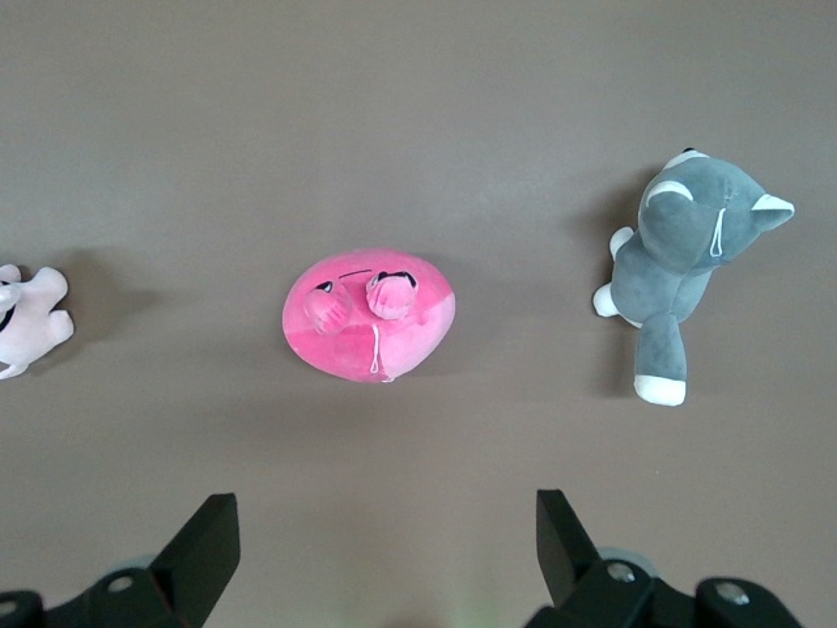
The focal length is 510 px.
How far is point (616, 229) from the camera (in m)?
0.62
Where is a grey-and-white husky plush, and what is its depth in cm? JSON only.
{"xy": [680, 255], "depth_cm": 50.7}
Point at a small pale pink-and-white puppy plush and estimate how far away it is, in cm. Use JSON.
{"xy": [26, 329], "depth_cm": 58.7}
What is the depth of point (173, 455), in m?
0.67
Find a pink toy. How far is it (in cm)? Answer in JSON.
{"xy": [369, 329], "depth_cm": 49.6}
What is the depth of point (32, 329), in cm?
59.2
